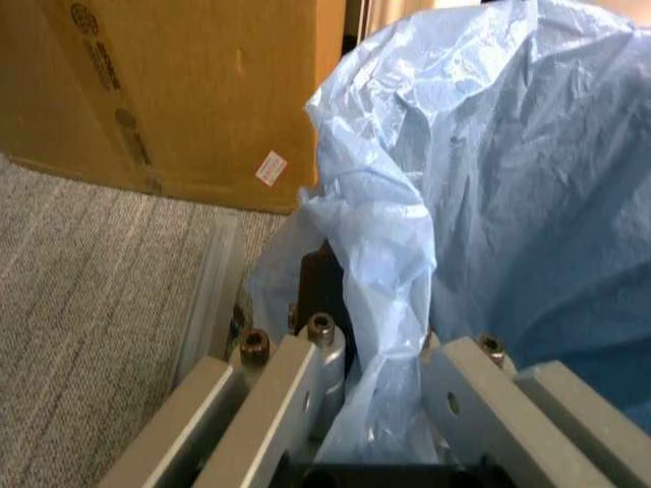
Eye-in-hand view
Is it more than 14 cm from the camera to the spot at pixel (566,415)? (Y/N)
N.
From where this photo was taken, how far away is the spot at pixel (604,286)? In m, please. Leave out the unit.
0.179
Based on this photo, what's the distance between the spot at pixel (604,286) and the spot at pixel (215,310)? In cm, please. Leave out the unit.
31.6
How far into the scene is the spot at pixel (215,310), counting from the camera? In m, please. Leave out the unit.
0.343
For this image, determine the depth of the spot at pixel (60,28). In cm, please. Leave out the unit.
36.5
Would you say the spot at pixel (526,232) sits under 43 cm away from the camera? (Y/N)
Y.
